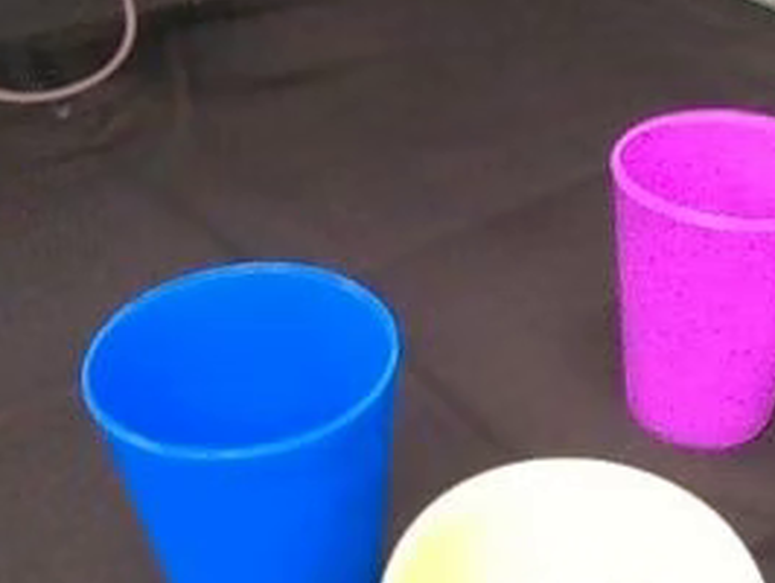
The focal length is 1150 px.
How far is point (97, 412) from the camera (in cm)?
21.7
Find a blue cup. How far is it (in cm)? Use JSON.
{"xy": [243, 383], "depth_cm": 27.2}
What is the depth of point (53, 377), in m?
0.356
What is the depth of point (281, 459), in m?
0.212
